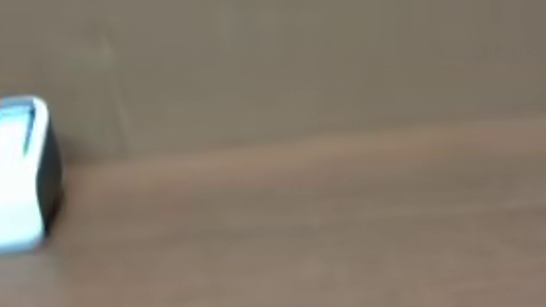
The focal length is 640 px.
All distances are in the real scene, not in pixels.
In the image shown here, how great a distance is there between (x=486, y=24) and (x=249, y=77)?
0.719 feet

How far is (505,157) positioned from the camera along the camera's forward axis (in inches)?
21.84

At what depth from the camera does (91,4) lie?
592 millimetres

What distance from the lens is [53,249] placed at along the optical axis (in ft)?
1.648

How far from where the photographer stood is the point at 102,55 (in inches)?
24.12

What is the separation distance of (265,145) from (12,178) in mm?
249

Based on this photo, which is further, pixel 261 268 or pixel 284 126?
pixel 284 126

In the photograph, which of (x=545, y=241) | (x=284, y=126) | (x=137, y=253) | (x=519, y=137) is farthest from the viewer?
(x=284, y=126)

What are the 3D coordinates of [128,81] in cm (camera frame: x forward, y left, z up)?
(62.4, 14.6, 7.3)

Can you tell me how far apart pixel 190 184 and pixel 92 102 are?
5.74 inches

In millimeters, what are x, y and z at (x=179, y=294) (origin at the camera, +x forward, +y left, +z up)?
(434, 66, -97)

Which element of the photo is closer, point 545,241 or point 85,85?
point 545,241

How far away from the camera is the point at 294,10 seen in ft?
1.955

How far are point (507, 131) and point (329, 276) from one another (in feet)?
0.837

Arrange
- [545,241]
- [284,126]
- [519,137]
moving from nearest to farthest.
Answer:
[545,241] < [519,137] < [284,126]

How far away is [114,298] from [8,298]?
0.279 ft

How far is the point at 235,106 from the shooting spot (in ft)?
2.082

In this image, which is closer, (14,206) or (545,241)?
(545,241)

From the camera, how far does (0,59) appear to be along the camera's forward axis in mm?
615

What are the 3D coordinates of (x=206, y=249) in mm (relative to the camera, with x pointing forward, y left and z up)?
(481, 52, -73)

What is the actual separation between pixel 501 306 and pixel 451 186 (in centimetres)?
14.4

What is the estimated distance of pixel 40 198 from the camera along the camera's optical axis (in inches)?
19.83

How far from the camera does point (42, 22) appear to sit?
59.9cm
